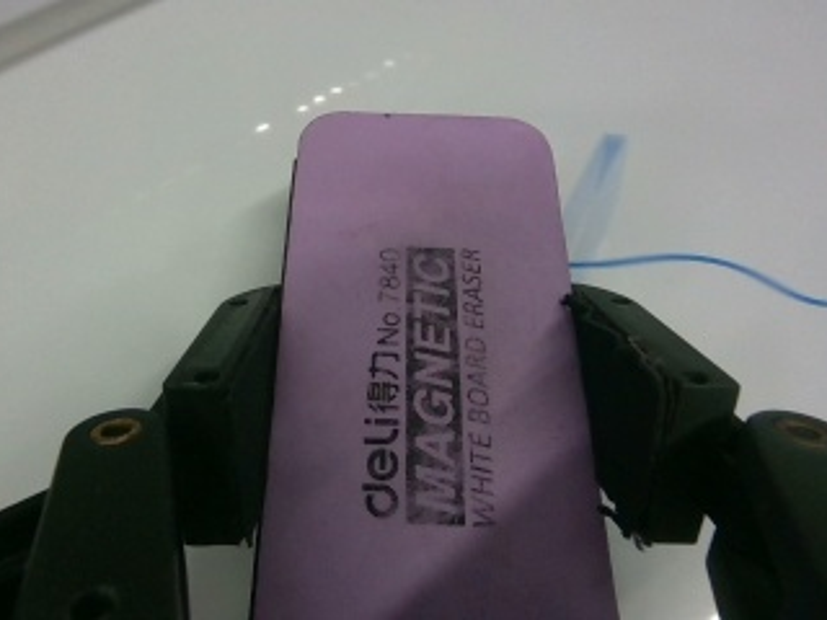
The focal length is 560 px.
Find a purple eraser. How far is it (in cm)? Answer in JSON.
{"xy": [432, 520], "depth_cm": 7.4}
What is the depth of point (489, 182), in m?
0.10
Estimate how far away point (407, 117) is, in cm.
10.2
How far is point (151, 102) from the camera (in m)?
0.16
